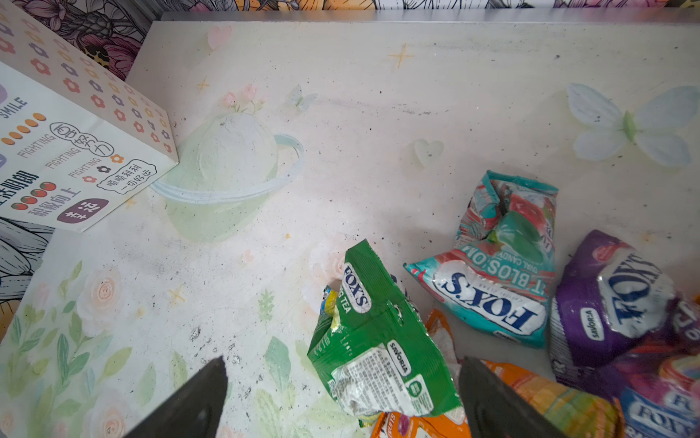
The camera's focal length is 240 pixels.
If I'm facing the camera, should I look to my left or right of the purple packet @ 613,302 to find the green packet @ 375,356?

Right

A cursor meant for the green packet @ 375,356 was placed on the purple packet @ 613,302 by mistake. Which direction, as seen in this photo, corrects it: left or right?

Left

